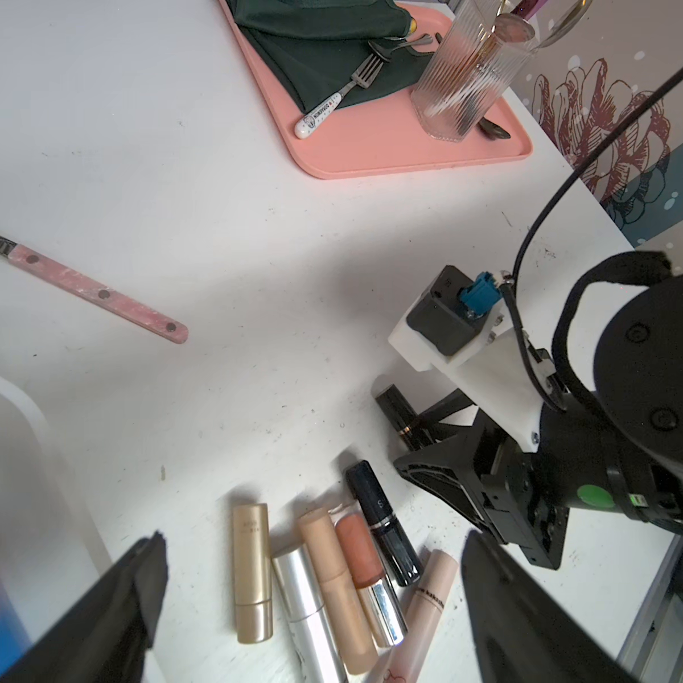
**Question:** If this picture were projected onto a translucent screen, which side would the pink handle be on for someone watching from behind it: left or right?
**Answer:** Right

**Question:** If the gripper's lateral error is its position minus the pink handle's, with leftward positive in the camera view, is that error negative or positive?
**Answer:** Negative

